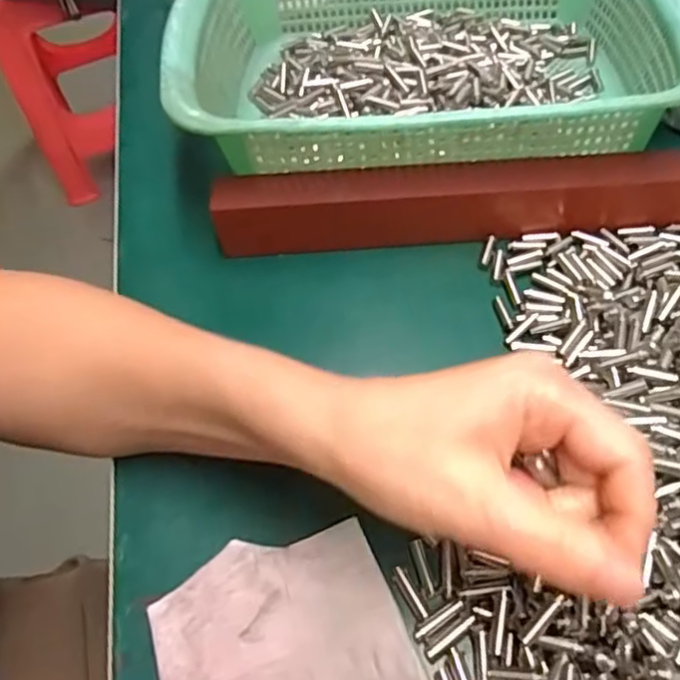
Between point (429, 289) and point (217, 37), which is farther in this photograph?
point (217, 37)

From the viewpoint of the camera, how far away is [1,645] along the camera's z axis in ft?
1.405

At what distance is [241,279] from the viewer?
36.6 centimetres

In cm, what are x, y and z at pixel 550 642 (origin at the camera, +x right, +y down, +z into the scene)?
(7.5, 10.5, 22.9)

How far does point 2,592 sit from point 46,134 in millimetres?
1223

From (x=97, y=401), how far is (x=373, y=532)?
0.119 metres

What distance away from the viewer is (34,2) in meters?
1.147

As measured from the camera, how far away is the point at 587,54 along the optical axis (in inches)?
16.79

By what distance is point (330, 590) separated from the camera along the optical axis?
0.259 meters

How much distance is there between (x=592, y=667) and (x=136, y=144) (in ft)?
1.256

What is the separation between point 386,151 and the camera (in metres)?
0.332

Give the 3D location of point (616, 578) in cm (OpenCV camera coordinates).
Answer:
(7.5, 6.4, 17.2)

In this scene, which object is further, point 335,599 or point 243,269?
point 243,269

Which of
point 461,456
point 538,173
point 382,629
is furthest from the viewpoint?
point 538,173

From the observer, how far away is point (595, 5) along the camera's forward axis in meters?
0.418

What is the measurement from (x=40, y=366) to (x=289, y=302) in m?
0.139

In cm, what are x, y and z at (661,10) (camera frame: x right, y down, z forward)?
(19.2, -19.7, 34.6)

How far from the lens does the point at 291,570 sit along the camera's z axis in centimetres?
26.4

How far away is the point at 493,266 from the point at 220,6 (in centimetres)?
24.7

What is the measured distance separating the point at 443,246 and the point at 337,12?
0.227m

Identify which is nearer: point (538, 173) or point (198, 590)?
point (198, 590)

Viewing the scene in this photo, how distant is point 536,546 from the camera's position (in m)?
0.178

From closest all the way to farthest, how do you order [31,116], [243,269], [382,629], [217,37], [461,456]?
[461,456], [382,629], [243,269], [217,37], [31,116]
